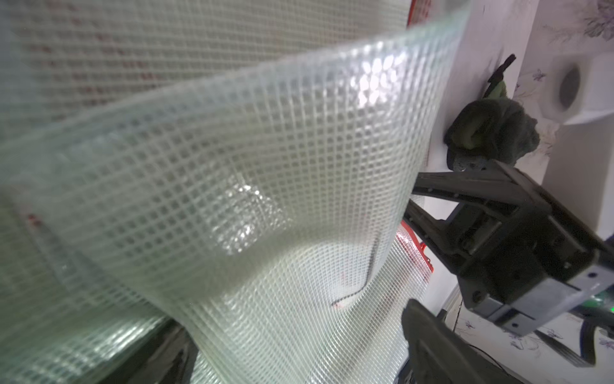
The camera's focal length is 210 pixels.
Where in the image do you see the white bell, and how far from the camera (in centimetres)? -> No white bell in view, so I can't say.
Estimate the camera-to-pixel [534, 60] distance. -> About 48.0 cm.
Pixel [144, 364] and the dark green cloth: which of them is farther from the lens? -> The dark green cloth is farther.
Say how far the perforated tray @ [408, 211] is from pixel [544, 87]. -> The camera can't see the perforated tray from here.
